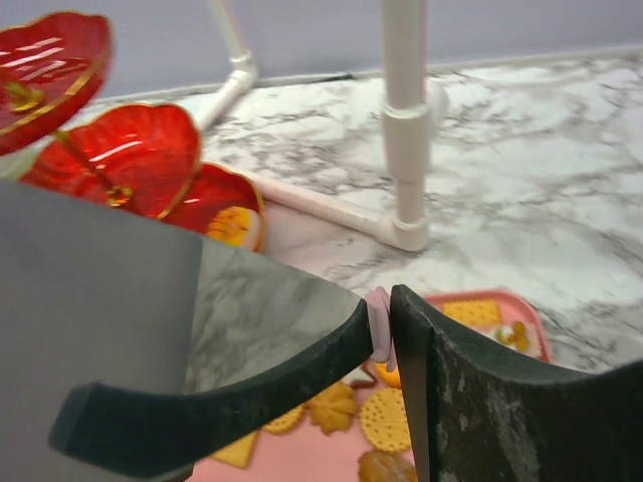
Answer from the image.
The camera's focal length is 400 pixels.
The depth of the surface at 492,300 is 341 mm.
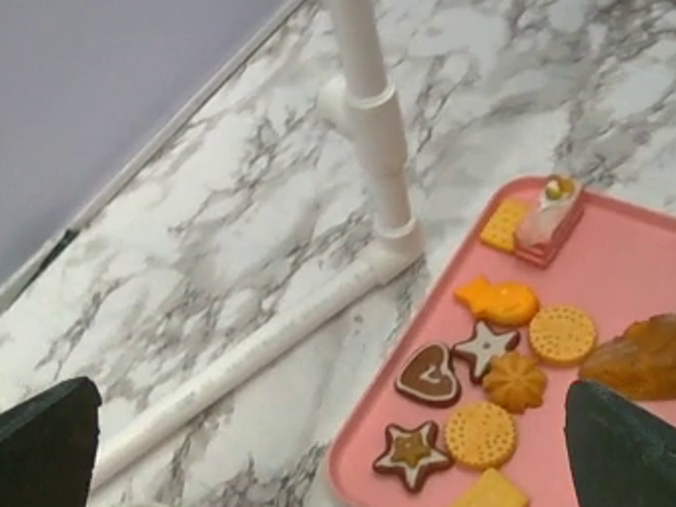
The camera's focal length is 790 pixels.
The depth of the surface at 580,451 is 137 mm.
